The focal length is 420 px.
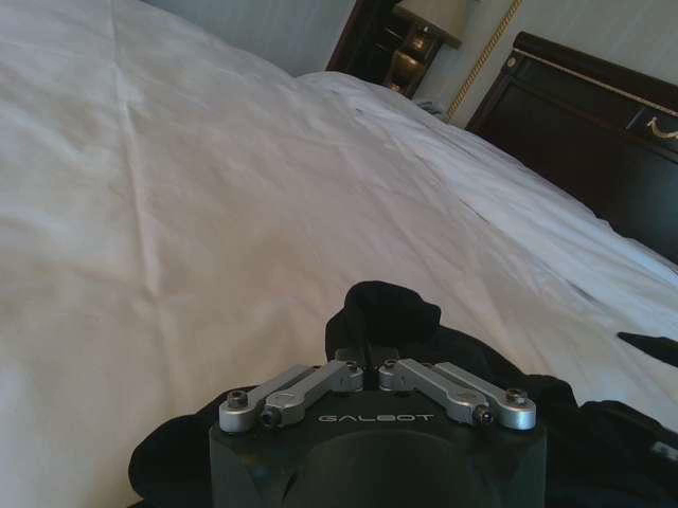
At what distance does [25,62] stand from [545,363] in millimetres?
692

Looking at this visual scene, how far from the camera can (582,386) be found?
47.8 centimetres

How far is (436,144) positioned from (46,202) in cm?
100.3

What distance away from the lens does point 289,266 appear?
0.39 meters

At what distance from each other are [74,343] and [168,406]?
6.0 centimetres

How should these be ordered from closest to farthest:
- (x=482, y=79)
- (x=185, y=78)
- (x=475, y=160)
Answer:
(x=185, y=78)
(x=475, y=160)
(x=482, y=79)

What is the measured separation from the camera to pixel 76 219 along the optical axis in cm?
29.5

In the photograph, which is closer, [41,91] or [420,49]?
[41,91]

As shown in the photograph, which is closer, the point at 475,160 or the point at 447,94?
the point at 475,160

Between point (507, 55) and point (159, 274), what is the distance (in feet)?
7.77

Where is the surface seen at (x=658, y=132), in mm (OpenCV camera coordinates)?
(1203, -484, 1569)

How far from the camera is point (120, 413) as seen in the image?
195 mm

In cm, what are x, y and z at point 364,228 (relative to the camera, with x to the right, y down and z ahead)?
(3.2, -4.3, 55.6)

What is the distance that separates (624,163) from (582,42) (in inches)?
25.05

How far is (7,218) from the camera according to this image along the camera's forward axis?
0.888ft

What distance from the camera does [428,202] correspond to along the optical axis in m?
0.81

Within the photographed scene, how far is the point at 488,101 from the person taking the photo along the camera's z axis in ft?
7.07

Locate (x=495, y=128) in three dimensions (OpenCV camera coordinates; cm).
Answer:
(79.3, -67.7, 213.6)

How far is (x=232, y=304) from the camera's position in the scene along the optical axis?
30.1cm

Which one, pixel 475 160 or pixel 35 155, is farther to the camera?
pixel 475 160

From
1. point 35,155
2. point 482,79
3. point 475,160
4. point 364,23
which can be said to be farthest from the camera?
point 364,23

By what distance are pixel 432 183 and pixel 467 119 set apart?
1.56 meters

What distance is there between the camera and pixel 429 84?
257.3cm
